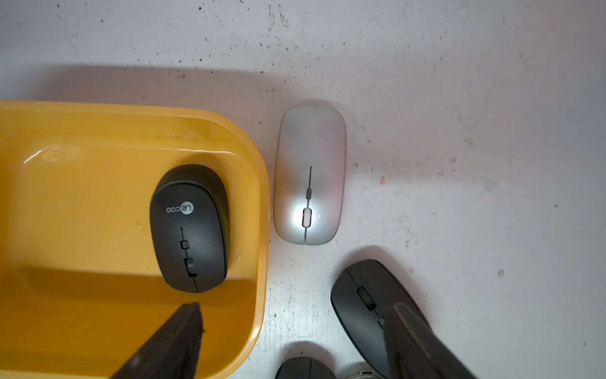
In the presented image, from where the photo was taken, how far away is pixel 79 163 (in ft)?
0.712

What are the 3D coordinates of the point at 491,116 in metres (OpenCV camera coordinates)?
(0.170, -0.062, 0.222)

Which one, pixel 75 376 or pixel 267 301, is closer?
pixel 75 376

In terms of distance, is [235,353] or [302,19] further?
[302,19]

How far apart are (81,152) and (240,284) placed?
7.14 inches

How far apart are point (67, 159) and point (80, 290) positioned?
110 millimetres

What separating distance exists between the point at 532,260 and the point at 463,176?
0.093 m

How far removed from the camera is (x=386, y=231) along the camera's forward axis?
0.224 m

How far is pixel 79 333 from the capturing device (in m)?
0.186

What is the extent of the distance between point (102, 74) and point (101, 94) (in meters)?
0.017

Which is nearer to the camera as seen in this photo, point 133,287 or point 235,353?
point 235,353

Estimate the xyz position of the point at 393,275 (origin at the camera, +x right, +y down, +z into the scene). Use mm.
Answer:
(74, 65, 205)

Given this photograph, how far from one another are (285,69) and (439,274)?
221 mm

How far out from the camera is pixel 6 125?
0.185m

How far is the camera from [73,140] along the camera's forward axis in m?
0.216

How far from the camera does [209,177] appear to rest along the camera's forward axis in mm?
199

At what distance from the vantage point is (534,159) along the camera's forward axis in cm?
22.4

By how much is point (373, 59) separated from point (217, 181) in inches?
6.77

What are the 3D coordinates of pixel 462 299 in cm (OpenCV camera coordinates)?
(14.2, 9.1, 22.5)

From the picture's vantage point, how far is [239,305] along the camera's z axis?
0.210m

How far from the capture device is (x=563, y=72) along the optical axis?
0.222m
